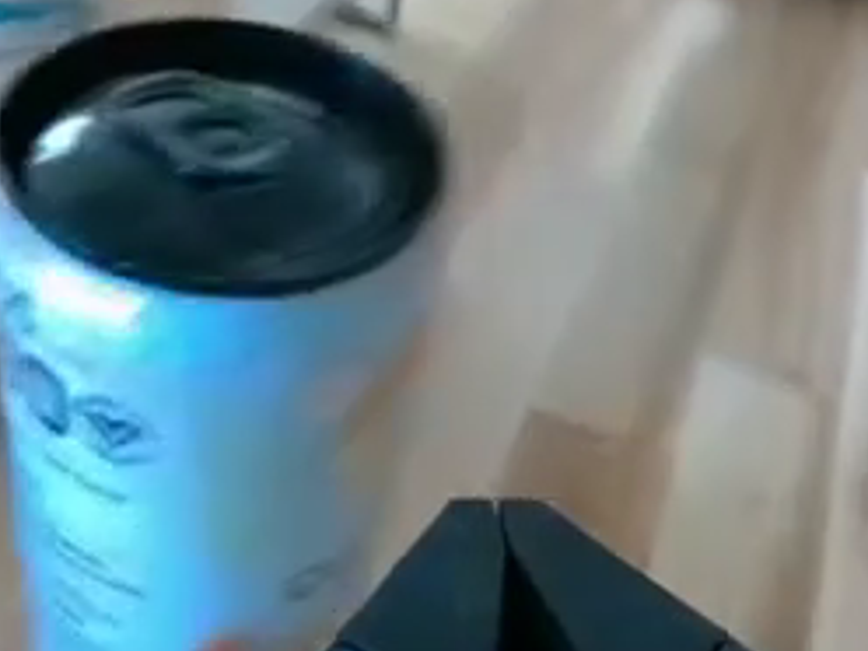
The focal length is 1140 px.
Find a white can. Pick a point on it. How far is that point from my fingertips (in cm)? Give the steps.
Where the fingertips would meet: pixel (505, 555), depth ≈ 11.0 cm
White can: pixel (208, 201), depth ≈ 12.3 cm
Forward = object depth - fingertip depth = 12.3 - 11.0 = 1.3 cm
Right of the fingertips ≈ -3.1 cm
Down from the fingertips ≈ -3.6 cm
Straight-line distance = sqrt(forward^2 + right^2 + down^2) = sqrt(1.3^2 + (-3.1)^2 + (-3.6)^2) = 4.9 cm
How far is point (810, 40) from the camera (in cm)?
53.9
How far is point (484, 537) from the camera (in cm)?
9.4
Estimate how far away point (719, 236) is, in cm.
40.8
